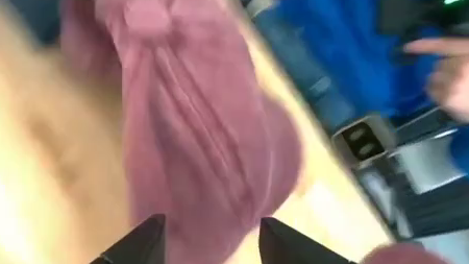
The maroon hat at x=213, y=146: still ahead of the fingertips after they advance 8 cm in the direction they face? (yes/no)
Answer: No
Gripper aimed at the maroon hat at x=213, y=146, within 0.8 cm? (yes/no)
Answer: No
